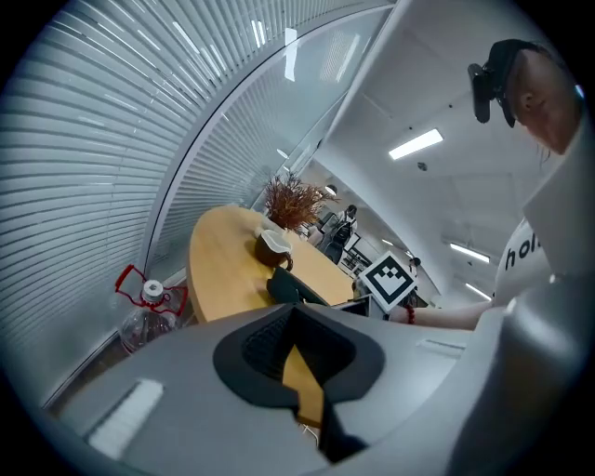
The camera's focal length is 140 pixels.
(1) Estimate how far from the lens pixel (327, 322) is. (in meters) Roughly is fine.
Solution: Approximately 0.08 meters
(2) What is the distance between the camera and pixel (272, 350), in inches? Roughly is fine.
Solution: Approximately 3 inches
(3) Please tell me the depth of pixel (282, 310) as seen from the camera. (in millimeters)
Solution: Approximately 96 millimeters
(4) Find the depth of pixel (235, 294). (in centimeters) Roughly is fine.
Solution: Approximately 22 centimeters
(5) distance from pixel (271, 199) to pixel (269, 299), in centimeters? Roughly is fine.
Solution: Approximately 30 centimeters
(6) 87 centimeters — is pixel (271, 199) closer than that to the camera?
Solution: Yes
